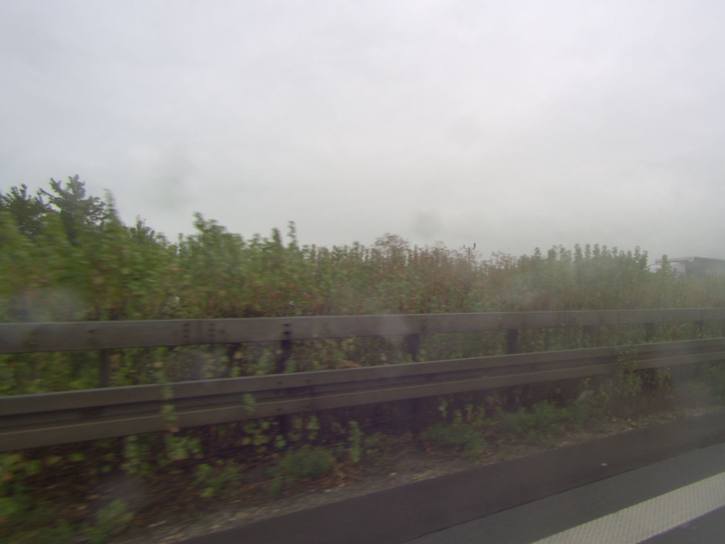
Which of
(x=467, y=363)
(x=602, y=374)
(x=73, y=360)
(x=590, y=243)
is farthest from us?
(x=590, y=243)

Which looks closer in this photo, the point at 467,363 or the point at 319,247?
the point at 319,247

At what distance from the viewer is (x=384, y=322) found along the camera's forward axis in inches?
169

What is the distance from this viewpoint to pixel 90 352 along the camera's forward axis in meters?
3.29

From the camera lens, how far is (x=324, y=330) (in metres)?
4.09

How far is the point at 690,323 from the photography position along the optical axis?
7377 millimetres

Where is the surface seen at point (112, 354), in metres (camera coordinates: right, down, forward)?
(-1.76, 0.56, 3.39)

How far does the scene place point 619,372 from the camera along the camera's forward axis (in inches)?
206

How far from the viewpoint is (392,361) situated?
4331 mm

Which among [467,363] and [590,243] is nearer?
[467,363]

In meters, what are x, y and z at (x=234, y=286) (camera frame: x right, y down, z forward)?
(-1.03, 0.11, 3.81)

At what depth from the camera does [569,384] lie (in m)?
5.51

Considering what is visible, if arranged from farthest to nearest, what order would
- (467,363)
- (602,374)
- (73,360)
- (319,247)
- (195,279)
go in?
(602,374) > (467,363) > (319,247) > (195,279) > (73,360)

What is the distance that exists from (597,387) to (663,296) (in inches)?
97.5

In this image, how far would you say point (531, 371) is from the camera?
15.8 feet

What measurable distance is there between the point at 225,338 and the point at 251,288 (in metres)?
0.44

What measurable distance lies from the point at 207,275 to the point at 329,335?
42.9 inches

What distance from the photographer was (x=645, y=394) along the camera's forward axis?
5667 millimetres

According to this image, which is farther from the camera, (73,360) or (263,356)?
(263,356)

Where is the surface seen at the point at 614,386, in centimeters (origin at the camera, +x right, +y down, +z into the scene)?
(299, 130, 528)

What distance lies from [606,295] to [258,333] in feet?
15.8

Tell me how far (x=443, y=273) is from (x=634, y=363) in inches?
97.1

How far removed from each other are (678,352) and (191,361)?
245 inches
